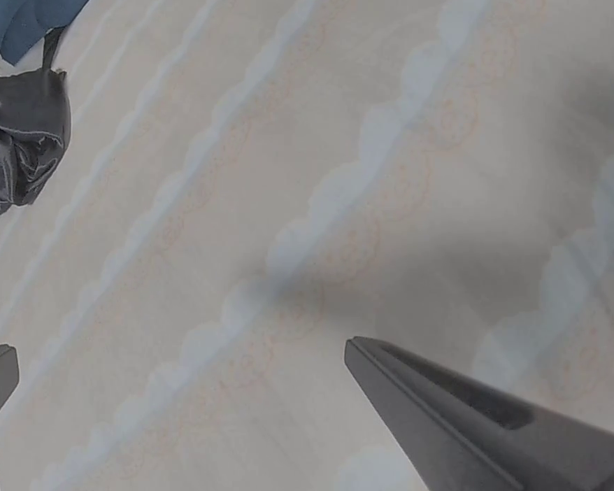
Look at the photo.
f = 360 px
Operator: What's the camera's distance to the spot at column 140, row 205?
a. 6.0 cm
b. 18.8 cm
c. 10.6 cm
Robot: b
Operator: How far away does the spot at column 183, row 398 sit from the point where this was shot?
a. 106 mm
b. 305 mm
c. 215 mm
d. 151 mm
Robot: d
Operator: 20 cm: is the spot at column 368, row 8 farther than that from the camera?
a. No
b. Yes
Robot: a
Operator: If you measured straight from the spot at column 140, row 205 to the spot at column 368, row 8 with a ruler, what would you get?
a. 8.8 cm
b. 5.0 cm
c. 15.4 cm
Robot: c
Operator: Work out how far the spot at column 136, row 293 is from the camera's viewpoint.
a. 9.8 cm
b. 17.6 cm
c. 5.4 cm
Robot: b
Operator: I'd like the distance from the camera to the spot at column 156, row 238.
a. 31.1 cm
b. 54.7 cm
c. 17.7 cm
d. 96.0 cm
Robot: c
